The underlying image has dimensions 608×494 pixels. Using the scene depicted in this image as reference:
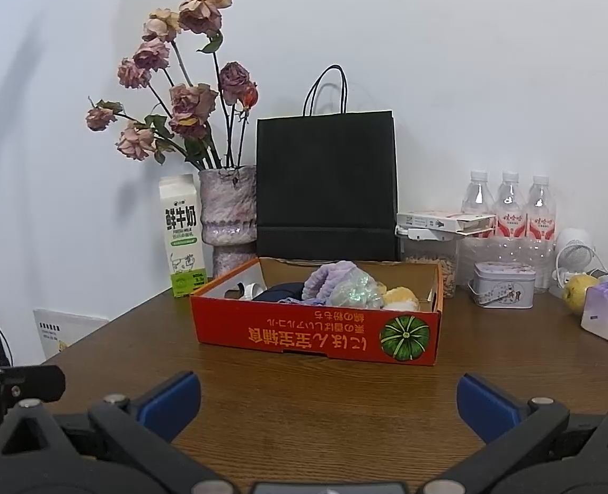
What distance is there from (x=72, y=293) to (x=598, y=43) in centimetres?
150.4

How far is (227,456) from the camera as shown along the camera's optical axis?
29.5cm

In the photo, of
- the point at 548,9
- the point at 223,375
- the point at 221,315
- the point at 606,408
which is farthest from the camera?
the point at 548,9

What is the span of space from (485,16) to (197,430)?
2.680 feet

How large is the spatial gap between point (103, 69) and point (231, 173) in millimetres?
570

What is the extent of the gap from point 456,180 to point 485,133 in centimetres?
10.8

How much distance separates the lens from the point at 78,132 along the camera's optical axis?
3.110 ft

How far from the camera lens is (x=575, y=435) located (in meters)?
0.07

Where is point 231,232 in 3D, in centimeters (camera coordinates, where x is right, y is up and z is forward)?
(-13.5, 2.8, 72.4)

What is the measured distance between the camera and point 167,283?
3.103 ft

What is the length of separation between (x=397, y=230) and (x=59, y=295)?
106.7cm

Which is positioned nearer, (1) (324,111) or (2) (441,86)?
(2) (441,86)

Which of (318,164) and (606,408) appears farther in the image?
(318,164)

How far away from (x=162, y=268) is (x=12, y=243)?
2.398ft

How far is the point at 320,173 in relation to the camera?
2.187ft

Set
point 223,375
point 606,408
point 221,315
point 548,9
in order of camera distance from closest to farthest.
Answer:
point 606,408, point 223,375, point 221,315, point 548,9

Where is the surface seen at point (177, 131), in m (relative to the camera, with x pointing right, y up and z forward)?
(-0.217, 0.200, 0.632)

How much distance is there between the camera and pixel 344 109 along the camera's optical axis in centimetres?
73.1

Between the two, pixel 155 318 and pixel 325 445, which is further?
pixel 155 318

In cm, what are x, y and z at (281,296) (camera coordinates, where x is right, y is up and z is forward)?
(-3.5, -7.6, 61.4)

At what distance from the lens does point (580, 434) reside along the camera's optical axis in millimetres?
67

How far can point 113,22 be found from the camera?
852mm

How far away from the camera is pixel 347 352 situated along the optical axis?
45.4 cm
